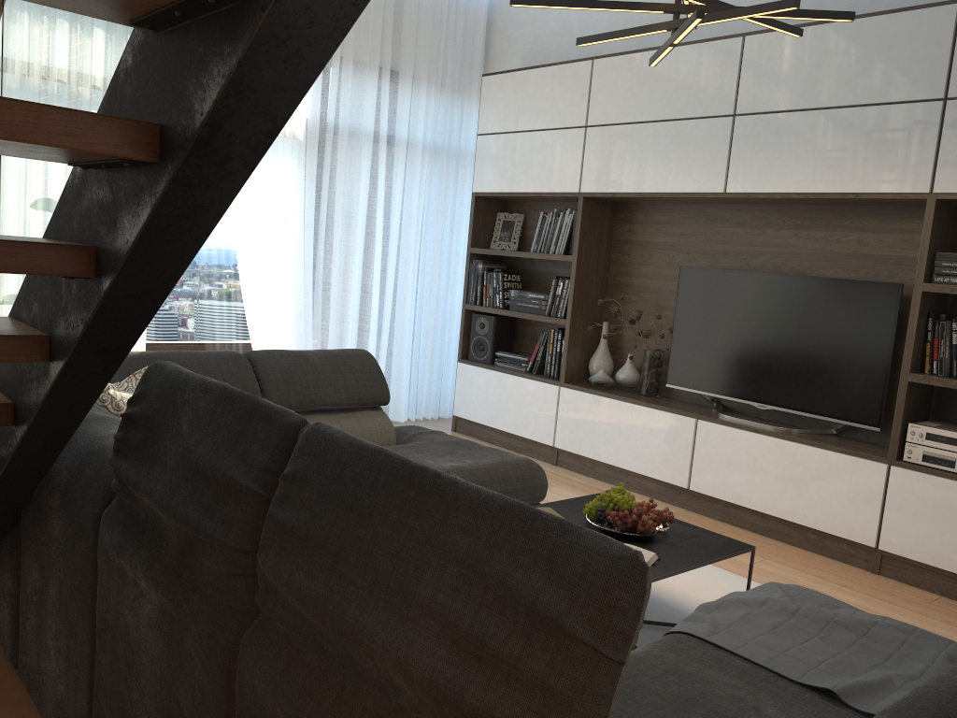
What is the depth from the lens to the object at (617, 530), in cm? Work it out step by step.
Edge pixels: (587, 521), (668, 528)
Physical size parallel to the image plane ~ 29.0 cm
Size in pixels = sqrt((668 - 587)**2 + (528 - 521)**2) = 81 px
Focal length ~ 830 px
Depth = focal length * physical size / size in pixels = 830 * 29.0 / 81 = 297.2 cm
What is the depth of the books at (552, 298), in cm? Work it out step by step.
Edge pixels: (556, 275), (548, 316)
Physical size parallel to the image plane ~ 26.3 cm
Size in pixels = sqrt((556 - 548)**2 + (316 - 275)**2) = 42 px
Depth = focal length * physical size / size in pixels = 830 * 26.3 / 42 = 519.7 cm
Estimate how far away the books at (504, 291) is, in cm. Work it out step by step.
Edge pixels: (502, 270), (502, 308)
Physical size parallel to the image plane ~ 25.8 cm
Size in pixels = 308 - 270 = 38 px
Depth = focal length * physical size / size in pixels = 830 * 25.8 / 38 = 563.5 cm
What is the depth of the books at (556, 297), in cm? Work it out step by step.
Edge pixels: (562, 276), (554, 317)
Physical size parallel to the image plane ~ 26.7 cm
Size in pixels = sqrt((562 - 554)**2 + (317 - 276)**2) = 42 px
Depth = focal length * physical size / size in pixels = 830 * 26.7 / 42 = 527.6 cm
